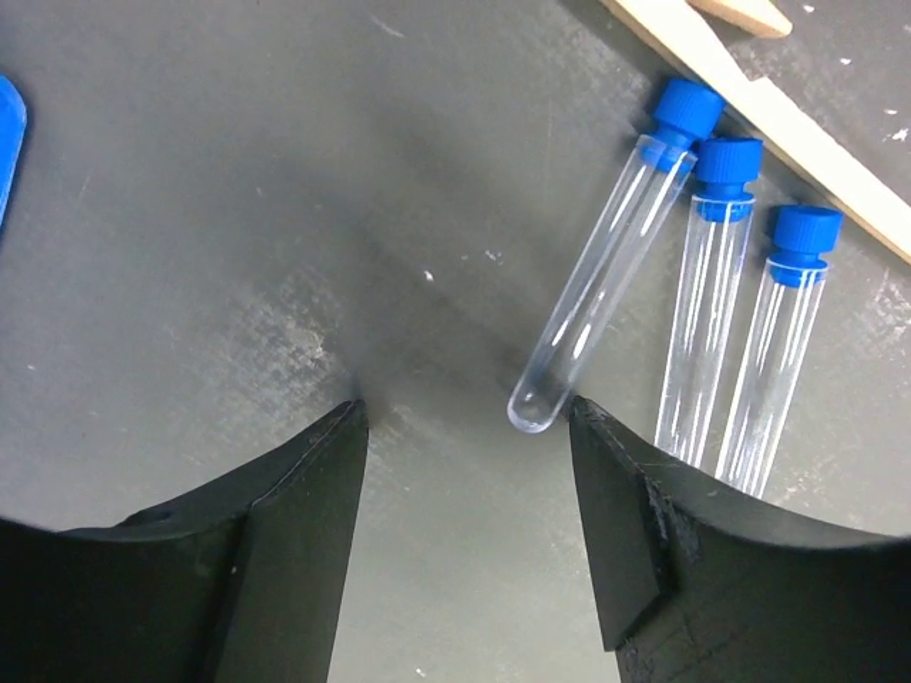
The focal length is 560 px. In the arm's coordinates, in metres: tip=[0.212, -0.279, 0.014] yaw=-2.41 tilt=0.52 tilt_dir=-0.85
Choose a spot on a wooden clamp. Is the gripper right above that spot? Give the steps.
Wooden clamp: at (767, 98)
Going straight down, the gripper lands at: (466, 409)
Gap right in the image ≈ 0.061 m
Gap up in the image ≈ 0.077 m
Image right, in the arm's axes = (cos(yaw), sin(yaw)) = (cos(-2.41), sin(-2.41)) = (-0.744, -0.668)
Image up, in the arm's axes = (-sin(yaw), cos(yaw)) = (0.668, -0.744)
Move = gap right * image right + gap up * image up = 0.061 * (-0.744, -0.668) + 0.077 * (0.668, -0.744) = (0.006, -0.098) m
Target = tip + move = (0.212, -0.279) + (0.006, -0.098) = (0.218, -0.377) m
Distance to move = sqrt(0.006^2 + (-0.098)^2) = 0.098 m
Lined up (within 0.02 m)? 0.098 >= 0.02, so no
